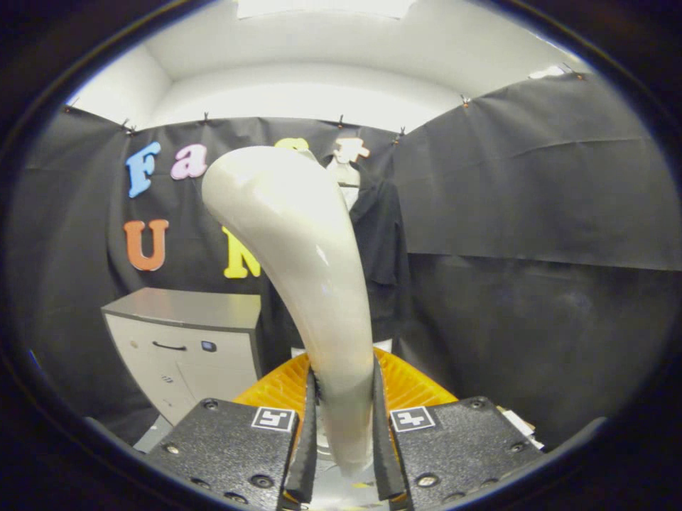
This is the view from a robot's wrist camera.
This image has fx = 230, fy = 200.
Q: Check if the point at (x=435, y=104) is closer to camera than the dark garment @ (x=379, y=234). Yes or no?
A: no
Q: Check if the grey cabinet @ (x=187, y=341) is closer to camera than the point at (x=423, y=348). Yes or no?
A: yes
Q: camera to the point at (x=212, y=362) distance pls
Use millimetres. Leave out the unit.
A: 555
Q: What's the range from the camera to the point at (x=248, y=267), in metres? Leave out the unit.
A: 0.947
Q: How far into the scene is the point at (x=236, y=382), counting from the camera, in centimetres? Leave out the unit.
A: 49.8
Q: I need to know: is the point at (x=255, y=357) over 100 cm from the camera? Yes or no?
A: no
